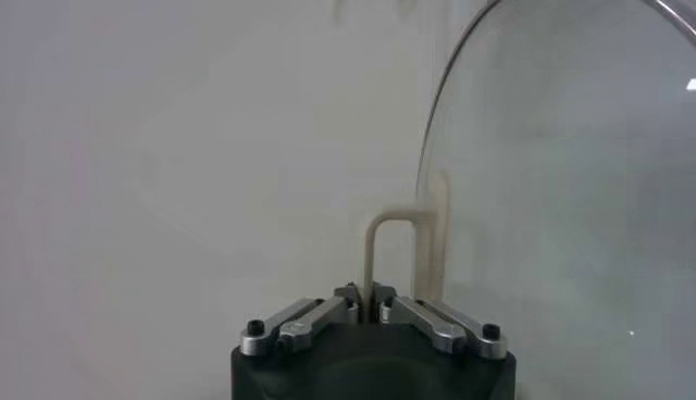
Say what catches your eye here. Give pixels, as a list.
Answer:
- glass [567,195]

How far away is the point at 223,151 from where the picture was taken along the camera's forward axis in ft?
1.369
